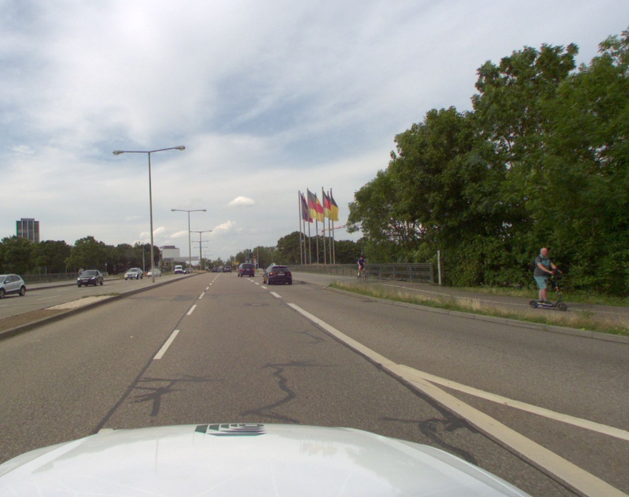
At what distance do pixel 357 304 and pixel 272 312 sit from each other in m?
4.27

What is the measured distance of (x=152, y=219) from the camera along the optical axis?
30587mm

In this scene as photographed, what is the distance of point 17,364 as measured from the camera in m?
5.64

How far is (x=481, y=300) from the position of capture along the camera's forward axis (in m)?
16.4

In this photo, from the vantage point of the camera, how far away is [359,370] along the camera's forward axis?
243 inches

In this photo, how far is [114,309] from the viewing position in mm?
13136

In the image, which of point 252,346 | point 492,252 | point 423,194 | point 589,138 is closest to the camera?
point 252,346

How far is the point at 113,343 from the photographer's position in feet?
24.6

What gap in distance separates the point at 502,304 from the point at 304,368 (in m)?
10.9

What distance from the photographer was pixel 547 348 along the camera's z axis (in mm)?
8607

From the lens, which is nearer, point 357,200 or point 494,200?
point 494,200

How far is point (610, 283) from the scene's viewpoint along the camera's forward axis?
16339mm

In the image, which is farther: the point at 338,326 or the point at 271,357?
the point at 338,326

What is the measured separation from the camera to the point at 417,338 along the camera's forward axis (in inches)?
357

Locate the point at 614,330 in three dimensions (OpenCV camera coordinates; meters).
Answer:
(6.14, 1.75, 10.50)

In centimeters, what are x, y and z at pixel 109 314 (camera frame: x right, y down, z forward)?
(-631, 201, 1186)

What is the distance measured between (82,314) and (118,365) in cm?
732

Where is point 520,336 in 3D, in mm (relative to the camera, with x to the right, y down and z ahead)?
(4159, 1859, 9997)

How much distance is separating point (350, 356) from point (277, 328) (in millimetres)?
3089

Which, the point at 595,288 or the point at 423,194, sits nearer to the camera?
the point at 595,288

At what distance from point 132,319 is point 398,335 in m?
6.93

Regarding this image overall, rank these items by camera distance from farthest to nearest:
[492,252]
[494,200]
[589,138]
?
[492,252] → [494,200] → [589,138]

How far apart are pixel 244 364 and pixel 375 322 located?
17.8ft
